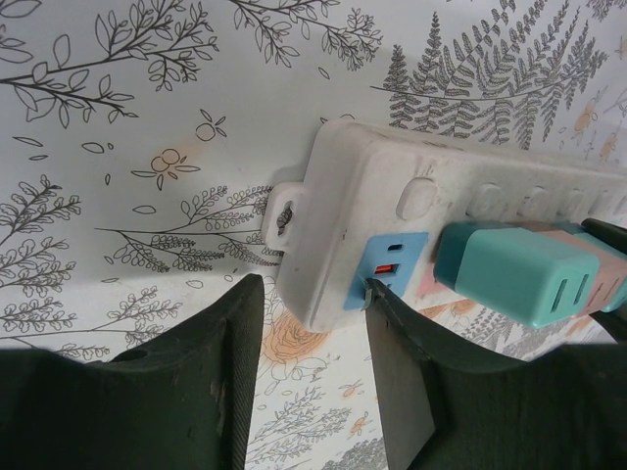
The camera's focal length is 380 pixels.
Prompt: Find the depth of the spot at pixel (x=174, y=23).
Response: 98 millimetres

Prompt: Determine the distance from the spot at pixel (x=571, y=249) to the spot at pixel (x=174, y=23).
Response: 149 millimetres

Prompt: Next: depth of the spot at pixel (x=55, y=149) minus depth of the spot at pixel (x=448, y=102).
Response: -66 millimetres

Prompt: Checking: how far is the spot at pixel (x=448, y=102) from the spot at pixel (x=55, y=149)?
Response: 146 millimetres

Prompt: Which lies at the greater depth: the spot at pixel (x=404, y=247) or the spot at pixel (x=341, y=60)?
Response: the spot at pixel (x=404, y=247)

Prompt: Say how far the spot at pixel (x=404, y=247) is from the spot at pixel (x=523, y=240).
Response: 42 millimetres

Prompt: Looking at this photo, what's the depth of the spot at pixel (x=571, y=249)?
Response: 138 millimetres

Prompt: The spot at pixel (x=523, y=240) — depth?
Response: 138 millimetres

